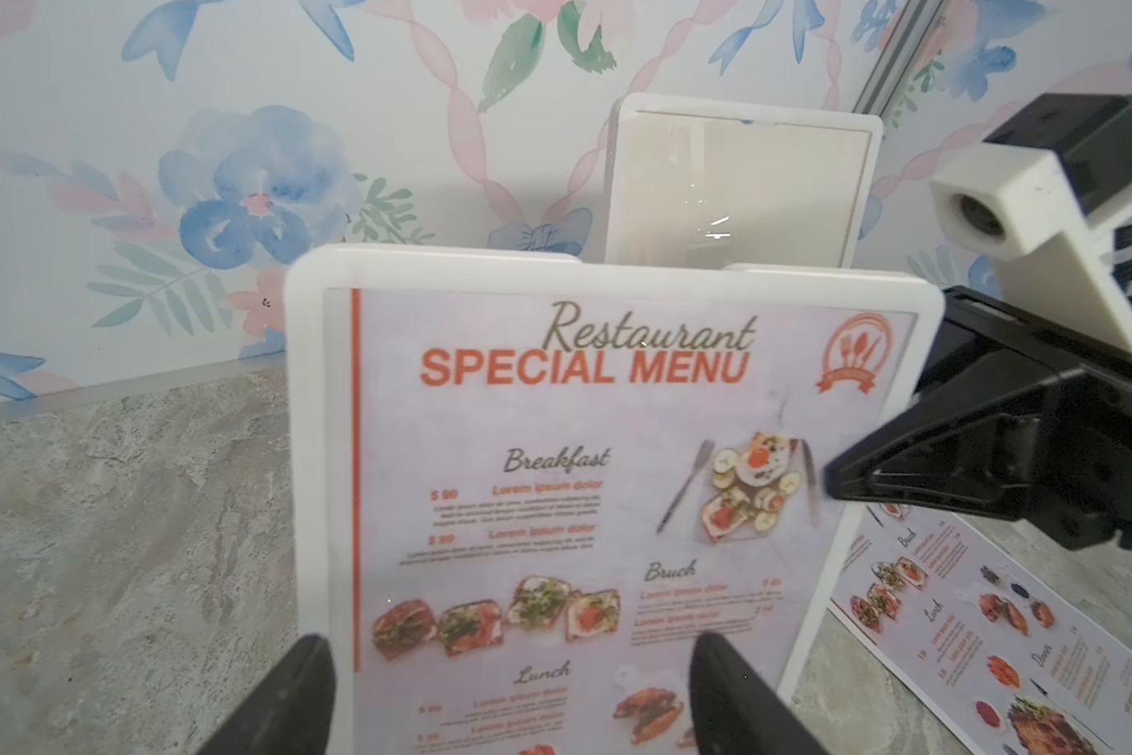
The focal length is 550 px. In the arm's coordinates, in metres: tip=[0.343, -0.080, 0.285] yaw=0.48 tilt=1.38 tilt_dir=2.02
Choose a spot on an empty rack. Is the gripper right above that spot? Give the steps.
Empty rack: pixel (738, 184)
Spot straight below the gripper: below the image
Error right in the image ≈ 0.168 m
Error up in the image ≈ 0.330 m
Image right, in the arm's axes = (cos(yaw), sin(yaw)) = (cos(0.48), sin(0.48)) = (0.887, 0.462)
Image up, in the arm's axes = (-sin(yaw), cos(yaw)) = (-0.462, 0.887)
Move = error right × image right + error up × image up = 0.168 × (0.887, 0.462) + 0.330 × (-0.462, 0.887) = (-0.003, 0.370) m
New position = tip + move = (0.343, -0.080) + (-0.003, 0.370) = (0.340, 0.290) m
Distance to move = √((-0.003)² + 0.370²) = 0.370 m
Lined up (within 0.02 m)? 0.370 ≥ 0.02, so no
